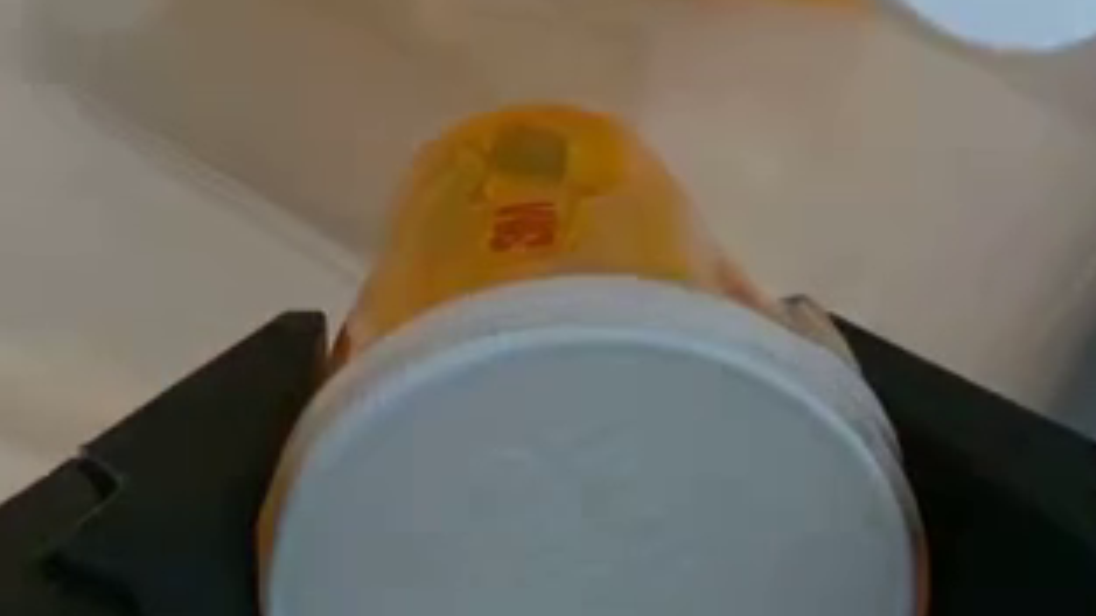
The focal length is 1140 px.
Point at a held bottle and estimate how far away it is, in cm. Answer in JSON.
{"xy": [583, 488], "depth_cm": 7.1}
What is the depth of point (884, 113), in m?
0.19
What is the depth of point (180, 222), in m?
0.17
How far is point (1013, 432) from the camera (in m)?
0.08
